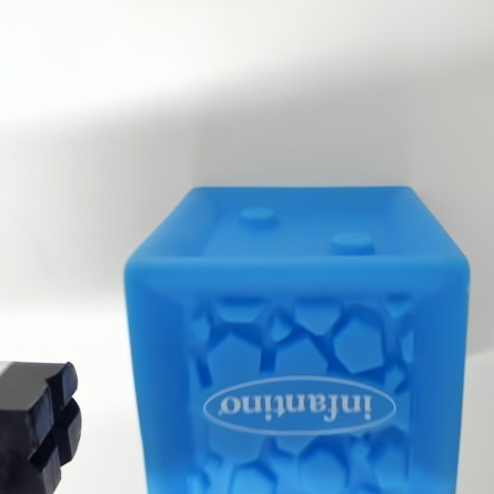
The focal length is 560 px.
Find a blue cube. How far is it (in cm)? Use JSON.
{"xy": [298, 314], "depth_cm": 9.1}
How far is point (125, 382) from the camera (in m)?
0.151
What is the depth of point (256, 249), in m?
0.095
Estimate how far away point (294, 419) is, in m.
0.096
